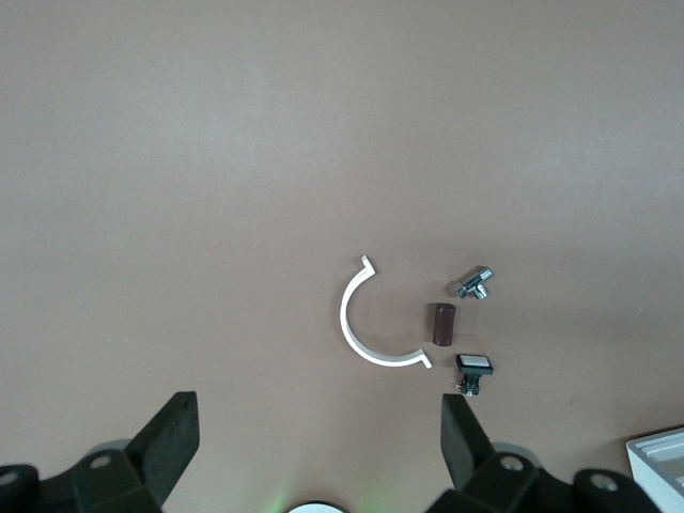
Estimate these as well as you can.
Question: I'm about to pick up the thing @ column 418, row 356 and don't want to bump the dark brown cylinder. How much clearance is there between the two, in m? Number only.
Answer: 0.021

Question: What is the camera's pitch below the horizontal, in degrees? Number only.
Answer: 79

